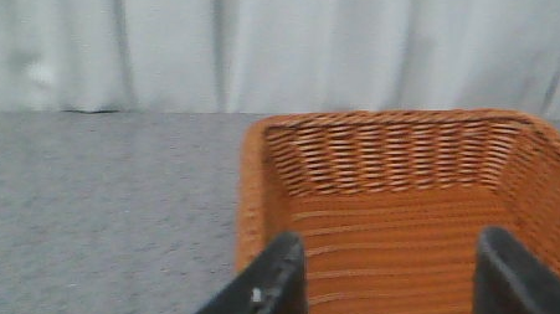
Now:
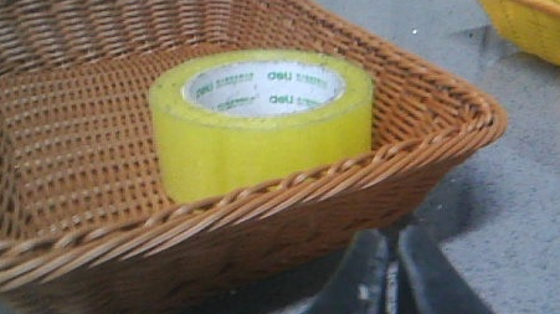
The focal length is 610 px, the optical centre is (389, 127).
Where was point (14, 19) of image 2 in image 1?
[322, 143]
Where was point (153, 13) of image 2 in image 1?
[437, 149]
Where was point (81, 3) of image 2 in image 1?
[380, 134]
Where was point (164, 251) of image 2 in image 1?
out of view
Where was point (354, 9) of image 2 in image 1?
out of view
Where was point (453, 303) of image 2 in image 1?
on the gripper
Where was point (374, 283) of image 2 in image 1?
on the gripper
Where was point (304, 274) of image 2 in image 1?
out of view
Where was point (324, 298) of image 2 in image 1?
on the gripper
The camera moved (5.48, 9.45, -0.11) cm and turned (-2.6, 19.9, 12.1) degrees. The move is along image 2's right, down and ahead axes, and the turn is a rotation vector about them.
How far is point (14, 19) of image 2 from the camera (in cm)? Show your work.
Same point in image 1: (322, 143)
Lens distortion: small
Corrected for the turn = (322, 143) rotated by (2.6, -19.9, -12.1) degrees = (94, 155)
Parallax in y = 155 - 19 = 136 px
Pixels from centre = 155 - 127 = 28 px
Depth = (focal length × move down - pixels from centre × move ahead) / parallax = (610 × 9.45 - 28 × (-0.11)) / 136 = (5764.5 - (-3.08)) / 136 = 5767.58 / 136 = 42.4 cm
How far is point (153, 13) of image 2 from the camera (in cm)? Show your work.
Same point in image 1: (437, 149)
Lens distortion: small
Corrected for the turn = (437, 149) rotated by (2.6, -19.9, -12.1) degrees = (223, 134)
Parallax in y = 134 - 13 = 121 px
Pixels from centre = 134 - 127 = 7 px
Depth = (focal length × move down - pixels from centre × move ahead) / parallax = (610 × 9.45 - 7 × (-0.11)) / 121 = (5764.5 - (-0.77)) / 121 = 5765.27 / 121 = 47.6 cm
